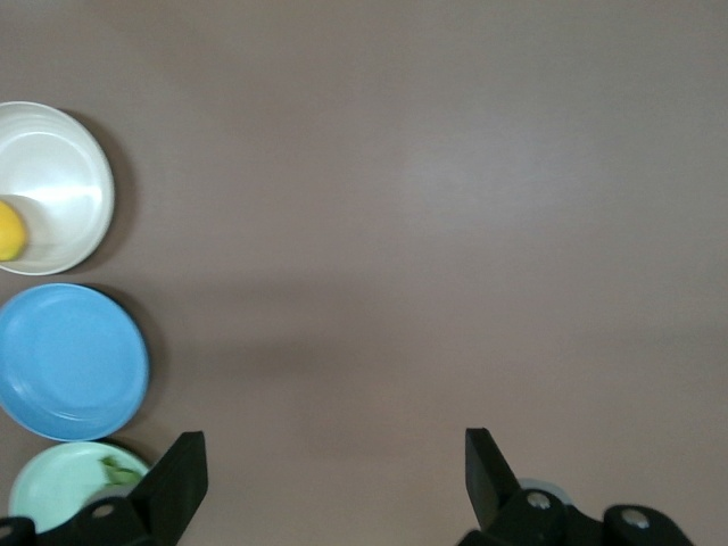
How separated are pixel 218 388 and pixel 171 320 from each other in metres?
0.104

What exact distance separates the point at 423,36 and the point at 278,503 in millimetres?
597

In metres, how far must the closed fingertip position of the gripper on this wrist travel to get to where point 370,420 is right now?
0.404

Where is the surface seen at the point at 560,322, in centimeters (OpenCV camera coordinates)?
(23.1, 5.7, 52.4)

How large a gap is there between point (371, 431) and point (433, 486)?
0.108m

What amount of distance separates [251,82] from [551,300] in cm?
43.3

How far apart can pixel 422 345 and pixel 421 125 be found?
0.847ft

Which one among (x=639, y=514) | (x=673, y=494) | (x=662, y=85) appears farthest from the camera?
(x=673, y=494)

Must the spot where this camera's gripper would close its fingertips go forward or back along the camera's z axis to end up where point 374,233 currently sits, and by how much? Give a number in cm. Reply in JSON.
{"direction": "forward", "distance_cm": 35.6}

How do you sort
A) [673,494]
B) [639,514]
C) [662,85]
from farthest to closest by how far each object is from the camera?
[673,494]
[662,85]
[639,514]

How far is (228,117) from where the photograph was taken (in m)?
0.511

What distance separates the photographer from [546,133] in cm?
49.9

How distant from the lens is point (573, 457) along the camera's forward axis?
54.5cm

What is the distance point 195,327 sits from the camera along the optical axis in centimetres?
54.3

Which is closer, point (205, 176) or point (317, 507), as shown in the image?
point (205, 176)

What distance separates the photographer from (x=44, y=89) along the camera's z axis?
1.689 ft

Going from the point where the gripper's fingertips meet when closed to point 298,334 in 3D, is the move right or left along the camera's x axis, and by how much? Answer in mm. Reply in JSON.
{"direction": "left", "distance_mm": 72}

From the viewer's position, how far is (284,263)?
0.529 m

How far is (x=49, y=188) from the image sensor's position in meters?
0.523

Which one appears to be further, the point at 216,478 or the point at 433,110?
the point at 216,478

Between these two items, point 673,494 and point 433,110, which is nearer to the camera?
point 433,110

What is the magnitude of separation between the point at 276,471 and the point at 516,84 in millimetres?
552

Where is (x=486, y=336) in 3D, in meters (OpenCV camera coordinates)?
(0.144, 0.074, 0.529)

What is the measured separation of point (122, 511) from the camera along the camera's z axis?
0.103m

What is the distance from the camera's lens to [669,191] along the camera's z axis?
1.645 feet

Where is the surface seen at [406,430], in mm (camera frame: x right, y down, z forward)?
(50, 194, 549)

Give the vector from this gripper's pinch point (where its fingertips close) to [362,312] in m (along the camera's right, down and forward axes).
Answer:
(0.006, -0.015, 0.368)
